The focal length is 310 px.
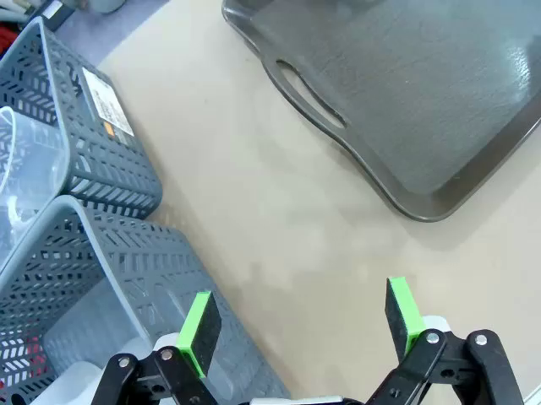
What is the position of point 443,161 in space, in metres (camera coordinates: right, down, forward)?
(0.139, -0.037, 0.223)

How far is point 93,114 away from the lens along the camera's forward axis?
21.8cm

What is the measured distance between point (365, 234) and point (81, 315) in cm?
31.0

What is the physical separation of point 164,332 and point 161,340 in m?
0.046

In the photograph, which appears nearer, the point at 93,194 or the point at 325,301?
the point at 93,194

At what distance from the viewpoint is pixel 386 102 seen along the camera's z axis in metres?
0.238

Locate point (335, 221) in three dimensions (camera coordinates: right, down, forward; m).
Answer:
(0.050, 0.011, 0.243)

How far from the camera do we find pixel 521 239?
20.2cm

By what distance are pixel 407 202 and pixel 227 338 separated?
165 millimetres

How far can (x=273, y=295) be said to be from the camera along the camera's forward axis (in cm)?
24.9

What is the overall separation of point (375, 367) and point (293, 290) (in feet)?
0.321

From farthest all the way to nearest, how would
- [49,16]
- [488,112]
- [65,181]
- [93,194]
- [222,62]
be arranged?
[49,16]
[222,62]
[488,112]
[93,194]
[65,181]

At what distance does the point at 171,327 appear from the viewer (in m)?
0.155

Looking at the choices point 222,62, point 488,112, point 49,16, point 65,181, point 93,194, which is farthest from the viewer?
point 49,16

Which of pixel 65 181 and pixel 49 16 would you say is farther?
pixel 49 16

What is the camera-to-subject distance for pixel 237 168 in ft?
0.875

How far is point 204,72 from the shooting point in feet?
0.937

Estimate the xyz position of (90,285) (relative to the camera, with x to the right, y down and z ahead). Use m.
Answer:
(-0.190, 0.082, 0.276)

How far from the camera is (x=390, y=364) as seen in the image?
0.220m

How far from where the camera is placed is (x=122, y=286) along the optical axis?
139mm

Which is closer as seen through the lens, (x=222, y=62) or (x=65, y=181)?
(x=65, y=181)

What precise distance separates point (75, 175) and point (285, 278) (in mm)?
176

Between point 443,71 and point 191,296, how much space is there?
28.0 cm
